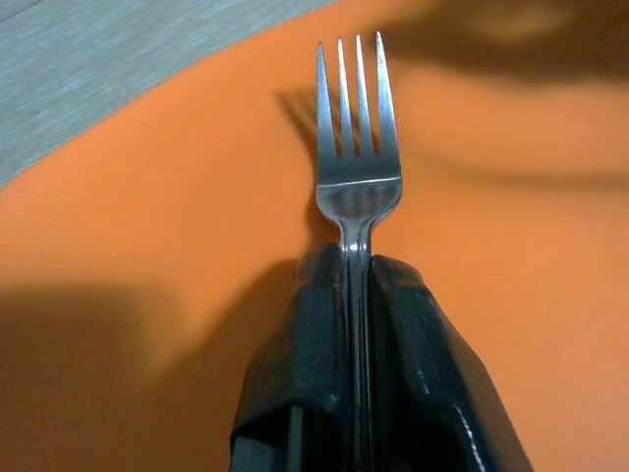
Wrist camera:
Please report the distance between the lens and the fork near column 359, row 169. In centimetres, please. No need to be exact.
12 cm
Please report the distance between the lens and pixel column 354, row 256. In centimetres, please. No need to be exact.
10 cm
Please report the distance between the lens and pixel column 64, row 20. In centimetres, please. No need to be exact.
23 cm
Please report the distance between the lens and pixel column 332, row 311. In centimetres, please. No need to be exact.
7 cm
Please report the distance between the lens and pixel column 598, row 307. In centimetres, please. No need to be exact.
10 cm
